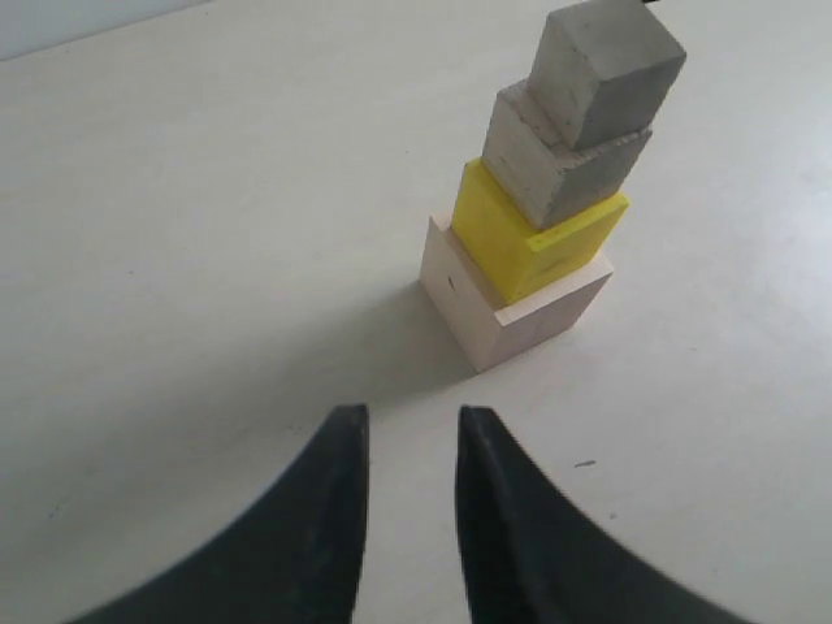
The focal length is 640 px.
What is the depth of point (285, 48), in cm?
55.2
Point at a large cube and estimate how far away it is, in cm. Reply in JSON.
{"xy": [607, 61], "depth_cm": 23.7}
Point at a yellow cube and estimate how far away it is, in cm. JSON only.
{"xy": [521, 259], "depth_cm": 31.5}
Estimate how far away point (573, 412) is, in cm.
40.9
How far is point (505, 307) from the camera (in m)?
0.353
